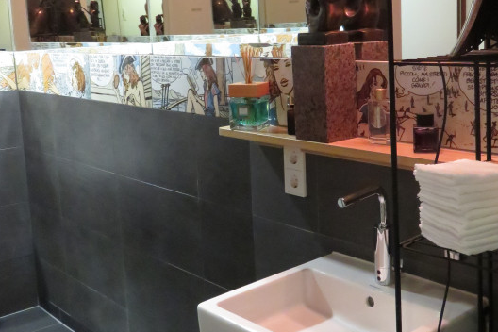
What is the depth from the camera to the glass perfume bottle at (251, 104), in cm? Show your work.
Edges: (249, 82), (249, 127)
Physical span parallel to the image plane ≈ 14.2 cm
Apparent span = 127 - 82 = 45 px
Focal length ≈ 680 px
Depth = focal length * physical span / apparent span = 680 * 14.2 / 45 = 214.6 cm
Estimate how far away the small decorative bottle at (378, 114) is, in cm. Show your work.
Edges: (378, 87), (379, 142)
Physical span parallel to the image plane ≈ 14.7 cm
Apparent span = sqrt((379 - 378)^2 + (142 - 87)^2) = 55 px
Depth = focal length * physical span / apparent span = 680 * 14.7 / 55 = 181.7 cm
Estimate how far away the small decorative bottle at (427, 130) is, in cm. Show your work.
Edges: (426, 113), (425, 153)
Physical span parallel to the image plane ≈ 10.1 cm
Apparent span = sqrt((426 - 425)^2 + (153 - 113)^2) = 40 px
Depth = focal length * physical span / apparent span = 680 * 10.1 / 40 = 171.7 cm
